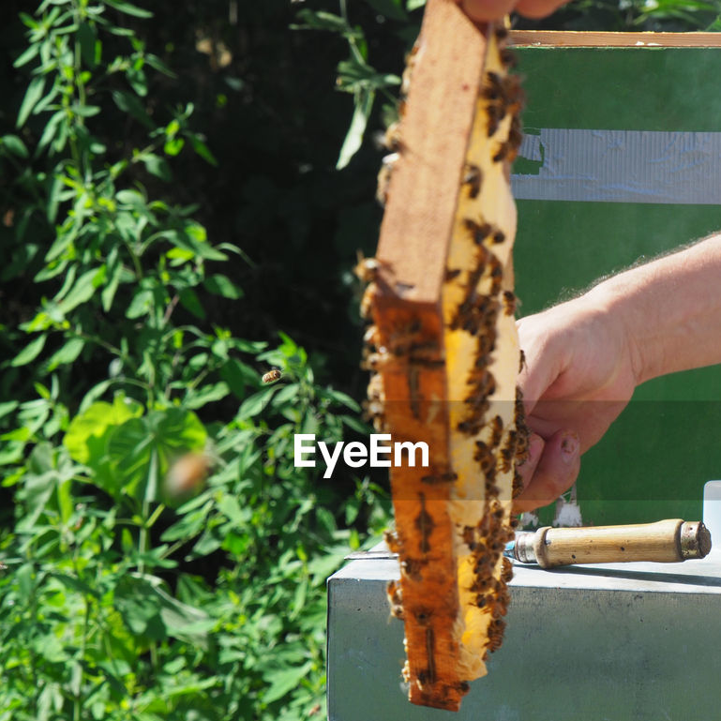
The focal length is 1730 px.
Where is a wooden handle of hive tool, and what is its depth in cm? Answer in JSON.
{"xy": [613, 545], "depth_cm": 103.4}
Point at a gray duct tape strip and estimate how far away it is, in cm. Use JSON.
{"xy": [678, 165], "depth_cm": 128.0}
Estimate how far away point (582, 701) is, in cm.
100.3
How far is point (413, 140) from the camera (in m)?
0.766
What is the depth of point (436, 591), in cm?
82.3
